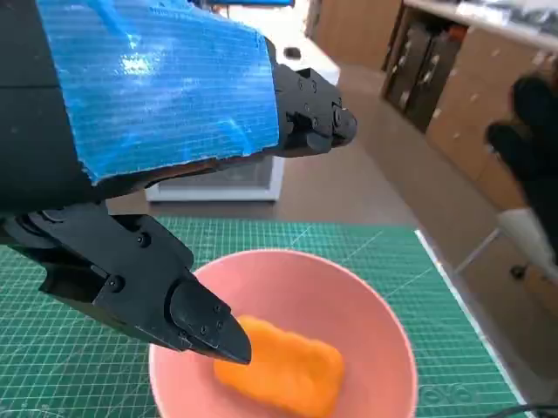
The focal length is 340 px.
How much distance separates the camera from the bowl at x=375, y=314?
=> Roughly 29.0cm.
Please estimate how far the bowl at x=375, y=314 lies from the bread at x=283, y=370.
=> Roughly 9.0cm.
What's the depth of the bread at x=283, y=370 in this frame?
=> Roughly 26.0cm.
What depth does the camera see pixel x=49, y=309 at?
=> Roughly 35.3cm.
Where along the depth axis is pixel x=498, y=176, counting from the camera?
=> Roughly 197.3cm.
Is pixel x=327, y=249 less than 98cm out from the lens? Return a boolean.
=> True
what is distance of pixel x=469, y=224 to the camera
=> Roughly 184.6cm.
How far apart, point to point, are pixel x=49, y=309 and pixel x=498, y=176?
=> Roughly 224.3cm.
